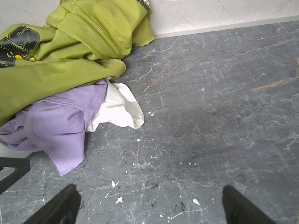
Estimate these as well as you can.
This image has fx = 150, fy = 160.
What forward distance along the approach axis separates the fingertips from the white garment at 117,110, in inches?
around 6.6 inches
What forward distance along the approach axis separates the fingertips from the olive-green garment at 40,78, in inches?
around 6.9 inches
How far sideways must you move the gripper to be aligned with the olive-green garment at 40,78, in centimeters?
left by 17.6 centimeters
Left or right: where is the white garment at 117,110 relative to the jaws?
left
